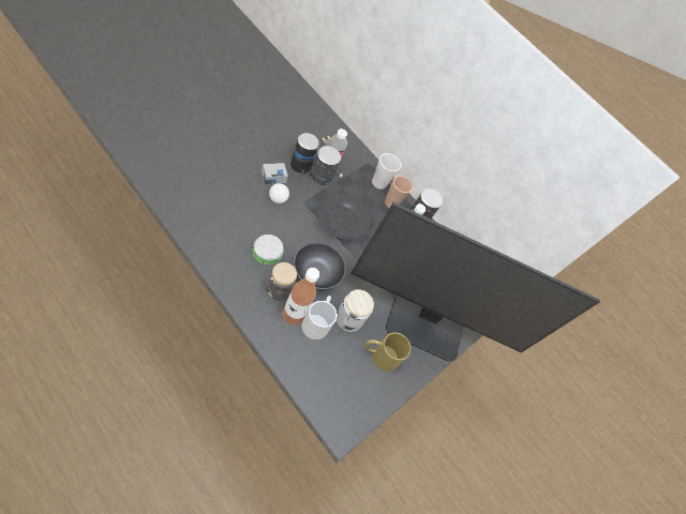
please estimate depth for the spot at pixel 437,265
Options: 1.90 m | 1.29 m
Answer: 1.29 m
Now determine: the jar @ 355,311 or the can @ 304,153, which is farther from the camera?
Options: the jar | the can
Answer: the can
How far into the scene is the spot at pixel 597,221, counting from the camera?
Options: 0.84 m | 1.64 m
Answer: 1.64 m
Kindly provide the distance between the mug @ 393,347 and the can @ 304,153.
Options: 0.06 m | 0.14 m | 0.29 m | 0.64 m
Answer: 0.64 m
